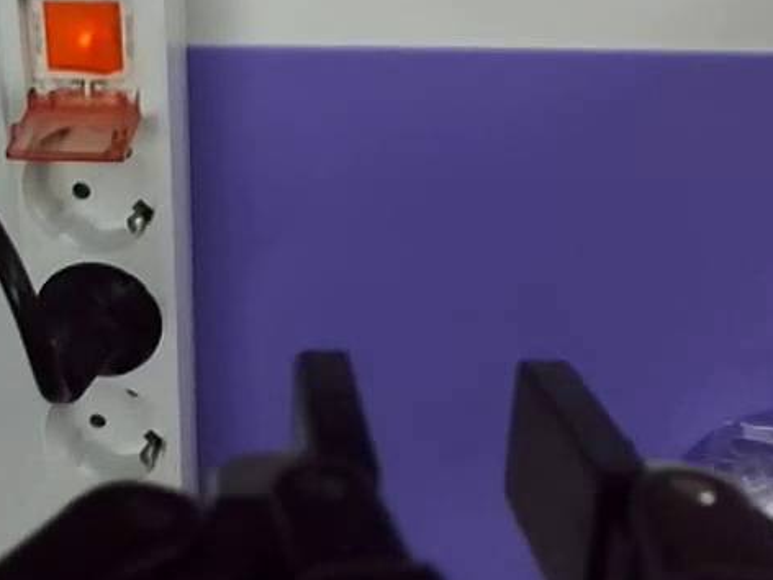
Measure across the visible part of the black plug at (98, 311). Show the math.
Actual size ≈ 3.6 cm
Opposite edges: (79, 264), (123, 373)
Size in the image = √((123 − 79)² + (373 − 264)²) = 118 px
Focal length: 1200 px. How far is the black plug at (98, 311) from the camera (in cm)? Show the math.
Depth = focal length × actual size / size in the image = 1200 × 3.6 / 118 = 36.6 cm
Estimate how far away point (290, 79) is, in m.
0.370
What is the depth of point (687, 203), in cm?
37.9
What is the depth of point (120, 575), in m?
0.110
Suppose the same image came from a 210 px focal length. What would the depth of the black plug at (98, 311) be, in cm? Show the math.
Depth = focal length × actual size / size in the image = 210 × 3.6 / 118 = 6.4 cm
